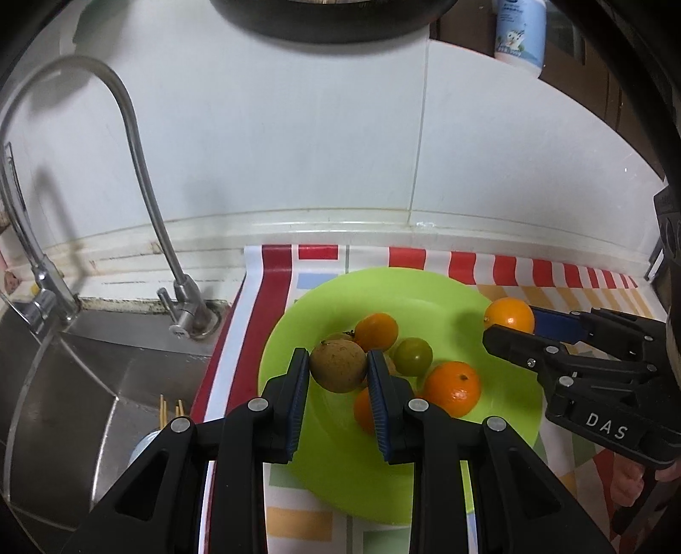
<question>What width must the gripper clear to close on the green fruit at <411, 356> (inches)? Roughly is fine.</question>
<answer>1</answer>
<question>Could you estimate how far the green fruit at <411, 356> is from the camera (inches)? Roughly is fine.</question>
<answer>7</answer>
